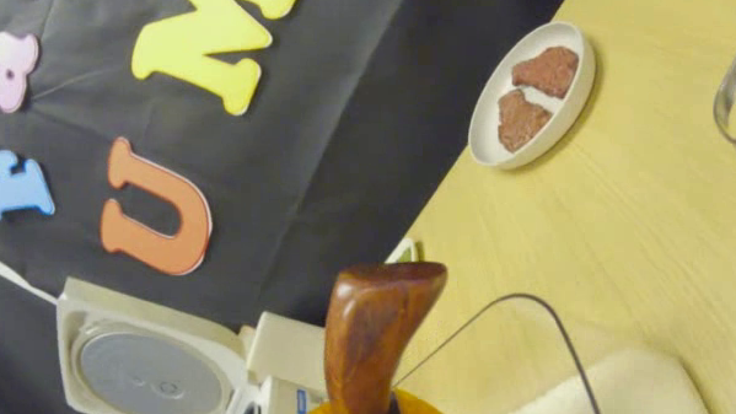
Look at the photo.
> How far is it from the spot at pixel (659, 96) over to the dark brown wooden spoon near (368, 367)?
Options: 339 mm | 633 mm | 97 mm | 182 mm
339 mm
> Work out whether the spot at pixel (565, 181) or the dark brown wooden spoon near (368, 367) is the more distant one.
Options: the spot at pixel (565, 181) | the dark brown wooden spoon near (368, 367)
the spot at pixel (565, 181)
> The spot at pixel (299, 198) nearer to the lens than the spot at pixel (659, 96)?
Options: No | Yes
No
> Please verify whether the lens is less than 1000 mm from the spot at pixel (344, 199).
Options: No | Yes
Yes
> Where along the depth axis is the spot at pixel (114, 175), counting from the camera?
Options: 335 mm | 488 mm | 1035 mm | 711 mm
711 mm
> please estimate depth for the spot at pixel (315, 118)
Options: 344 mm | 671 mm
671 mm
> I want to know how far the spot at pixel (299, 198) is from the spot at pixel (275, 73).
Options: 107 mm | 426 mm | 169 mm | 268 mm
268 mm
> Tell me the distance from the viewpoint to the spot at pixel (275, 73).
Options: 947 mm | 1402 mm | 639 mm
639 mm
